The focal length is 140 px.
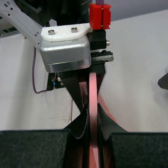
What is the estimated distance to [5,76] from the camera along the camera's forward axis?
74.3cm

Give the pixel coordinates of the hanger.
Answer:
(92, 87)

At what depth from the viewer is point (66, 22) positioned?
19.9 cm

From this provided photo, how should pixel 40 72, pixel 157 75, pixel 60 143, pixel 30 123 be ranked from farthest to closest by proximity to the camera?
pixel 40 72 → pixel 30 123 → pixel 157 75 → pixel 60 143

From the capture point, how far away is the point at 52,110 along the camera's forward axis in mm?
569

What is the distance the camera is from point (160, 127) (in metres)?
0.422

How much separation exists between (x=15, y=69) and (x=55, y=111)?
0.355 metres

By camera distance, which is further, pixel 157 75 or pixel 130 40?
pixel 130 40

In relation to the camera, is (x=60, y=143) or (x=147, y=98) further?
(x=147, y=98)

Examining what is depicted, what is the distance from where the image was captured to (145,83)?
0.499m

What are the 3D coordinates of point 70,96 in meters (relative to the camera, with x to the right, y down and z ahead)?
(-0.056, 0.050, 0.572)

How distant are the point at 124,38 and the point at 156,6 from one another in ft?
0.801

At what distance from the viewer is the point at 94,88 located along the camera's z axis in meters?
0.122

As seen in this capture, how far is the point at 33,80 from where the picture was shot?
66.9 cm

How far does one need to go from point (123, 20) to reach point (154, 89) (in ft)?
1.271

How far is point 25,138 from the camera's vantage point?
0.111 ft

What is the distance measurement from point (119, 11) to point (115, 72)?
1.151 ft

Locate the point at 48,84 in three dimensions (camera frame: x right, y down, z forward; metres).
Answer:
(-0.158, 0.004, 0.633)
